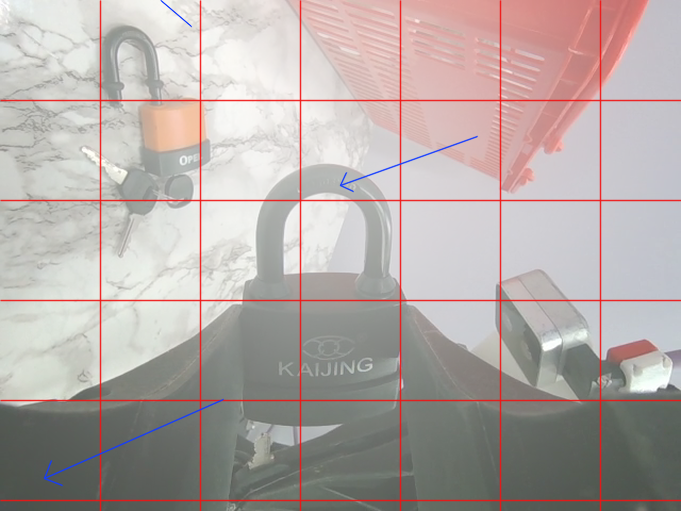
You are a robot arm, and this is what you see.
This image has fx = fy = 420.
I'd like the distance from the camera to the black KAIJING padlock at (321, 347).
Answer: 13.0 centimeters
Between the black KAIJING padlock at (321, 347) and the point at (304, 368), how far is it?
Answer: 1.0 centimeters
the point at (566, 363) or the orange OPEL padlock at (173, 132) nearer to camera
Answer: the point at (566, 363)
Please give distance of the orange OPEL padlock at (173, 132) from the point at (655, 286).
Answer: 70.5 centimeters
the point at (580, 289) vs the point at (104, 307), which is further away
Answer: the point at (580, 289)
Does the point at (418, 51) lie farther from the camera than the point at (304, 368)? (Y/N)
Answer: Y
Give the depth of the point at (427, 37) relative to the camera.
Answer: 27.9 centimeters
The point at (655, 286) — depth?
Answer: 63.2 centimeters
